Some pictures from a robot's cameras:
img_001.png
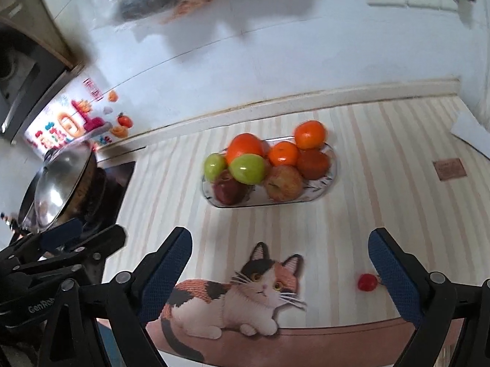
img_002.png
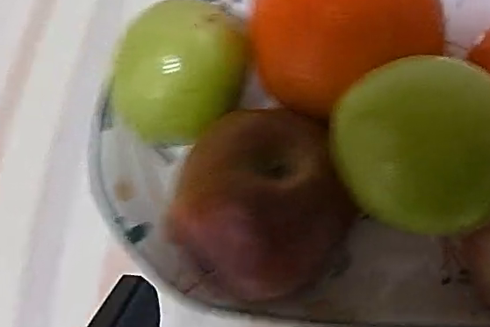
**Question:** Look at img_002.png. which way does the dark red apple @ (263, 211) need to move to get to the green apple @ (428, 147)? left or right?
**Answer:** right

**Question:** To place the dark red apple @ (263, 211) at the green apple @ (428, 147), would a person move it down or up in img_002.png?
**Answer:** up

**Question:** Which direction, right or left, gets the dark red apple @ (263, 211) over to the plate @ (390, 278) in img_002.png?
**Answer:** right

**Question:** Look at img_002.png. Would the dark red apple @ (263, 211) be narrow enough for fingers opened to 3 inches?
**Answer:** Yes.

